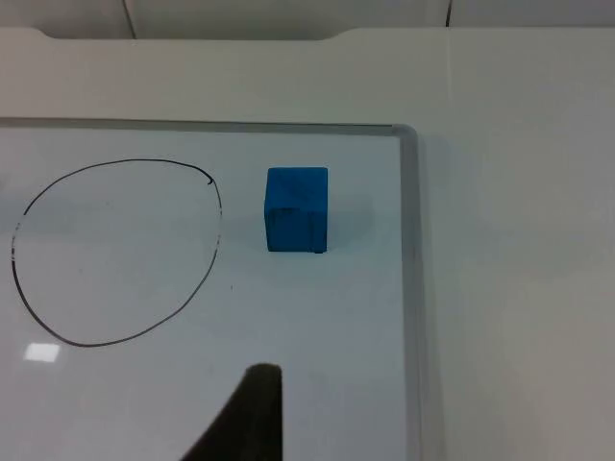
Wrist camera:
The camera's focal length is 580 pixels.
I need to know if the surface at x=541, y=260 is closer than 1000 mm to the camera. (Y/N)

Y.

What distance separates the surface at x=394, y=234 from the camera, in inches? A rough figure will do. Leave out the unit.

19

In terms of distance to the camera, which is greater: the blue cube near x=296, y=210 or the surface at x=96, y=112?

surface at x=96, y=112

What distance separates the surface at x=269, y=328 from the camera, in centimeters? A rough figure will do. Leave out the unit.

44

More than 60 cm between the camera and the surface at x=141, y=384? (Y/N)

N.

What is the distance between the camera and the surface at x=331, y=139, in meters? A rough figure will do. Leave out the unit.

0.58

